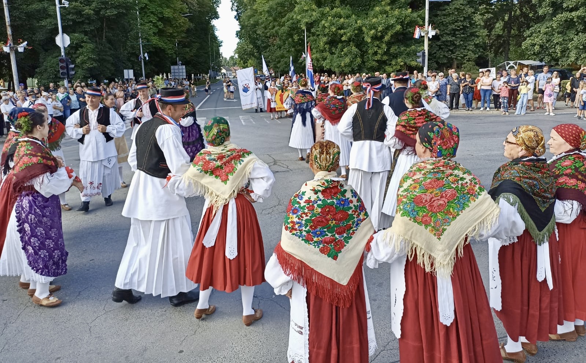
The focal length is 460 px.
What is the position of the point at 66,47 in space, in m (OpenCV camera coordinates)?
(-17.26, -10.23, 35.16)

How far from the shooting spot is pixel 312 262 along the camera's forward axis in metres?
2.82

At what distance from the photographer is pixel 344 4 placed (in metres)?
35.0

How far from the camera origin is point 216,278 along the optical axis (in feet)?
12.9

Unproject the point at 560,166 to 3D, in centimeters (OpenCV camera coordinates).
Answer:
(205, -11, 353)

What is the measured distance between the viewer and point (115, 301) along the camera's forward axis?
14.5ft

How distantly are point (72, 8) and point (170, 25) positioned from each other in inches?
824

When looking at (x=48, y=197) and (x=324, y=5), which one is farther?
(x=324, y=5)

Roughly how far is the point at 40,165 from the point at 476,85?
840 inches

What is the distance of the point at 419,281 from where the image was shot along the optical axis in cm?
276

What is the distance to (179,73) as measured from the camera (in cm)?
5984

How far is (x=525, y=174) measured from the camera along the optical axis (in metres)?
3.18

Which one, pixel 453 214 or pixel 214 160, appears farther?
pixel 214 160

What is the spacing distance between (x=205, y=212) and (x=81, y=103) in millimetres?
18598

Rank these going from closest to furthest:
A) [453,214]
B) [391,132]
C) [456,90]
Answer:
[453,214]
[391,132]
[456,90]

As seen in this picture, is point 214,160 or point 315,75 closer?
point 214,160

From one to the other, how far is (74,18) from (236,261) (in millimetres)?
37753

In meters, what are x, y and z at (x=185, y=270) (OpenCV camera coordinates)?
(-1.00, 0.82, 4.29)

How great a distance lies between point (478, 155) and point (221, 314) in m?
8.40

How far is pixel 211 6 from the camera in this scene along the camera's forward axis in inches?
2869

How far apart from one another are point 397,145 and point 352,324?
3.08 m

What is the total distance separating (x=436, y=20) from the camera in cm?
3450

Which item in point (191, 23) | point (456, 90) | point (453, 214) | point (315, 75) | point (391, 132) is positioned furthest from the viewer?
point (191, 23)
